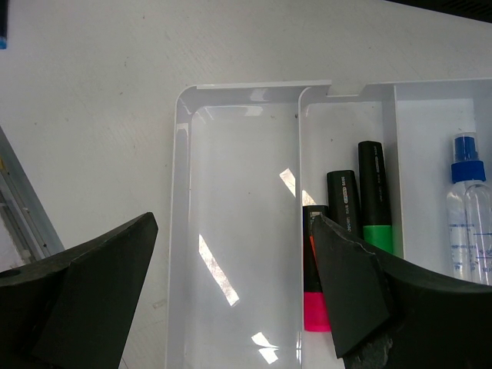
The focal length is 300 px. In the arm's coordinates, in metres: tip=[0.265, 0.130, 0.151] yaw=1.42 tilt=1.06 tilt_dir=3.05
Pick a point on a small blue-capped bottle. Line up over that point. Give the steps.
Small blue-capped bottle: at (466, 215)
Where the gripper would land: (254, 231)
Gap right in the picture ≈ 0.172 m
Gap up in the picture ≈ 0.013 m
Picture right, in the arm's axes = (cos(yaw), sin(yaw)) = (cos(1.42), sin(1.42)) = (0.150, 0.989)
Picture up, in the arm's axes = (-sin(yaw), cos(yaw)) = (-0.989, 0.150)
Move = gap right × picture right + gap up × picture up = 0.172 × (0.150, 0.989) + 0.013 × (-0.989, 0.150) = (0.013, 0.172) m
New position = tip + move = (0.265, 0.130) + (0.013, 0.172) = (0.278, 0.302) m
Length of the move = √(0.013² + 0.172²) = 0.172 m
Lined up to begin with (within 0.02 m)? 0.172 ≥ 0.02, so no
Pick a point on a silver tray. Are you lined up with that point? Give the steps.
Silver tray: at (178, 192)
Where the gripper would land: (254, 231)
Gap right in the picture ≈ -0.066 m
Gap up in the picture ≈ 0.033 m
Picture right, in the arm's axes = (cos(yaw), sin(yaw)) = (cos(1.42), sin(1.42)) = (0.150, 0.989)
Picture up, in the arm's axes = (-sin(yaw), cos(yaw)) = (-0.989, 0.150)
Move = gap right × picture right + gap up × picture up = -0.066 × (0.150, 0.989) + 0.033 × (-0.989, 0.150) = (-0.043, -0.060) m
New position = tip + move = (0.265, 0.130) + (-0.043, -0.060) = (0.222, 0.070) m
Length of the move = √((-0.043)² + (-0.060)²) = 0.074 m
Lined up (within 0.02 m)? 0.074 ≥ 0.02, so no
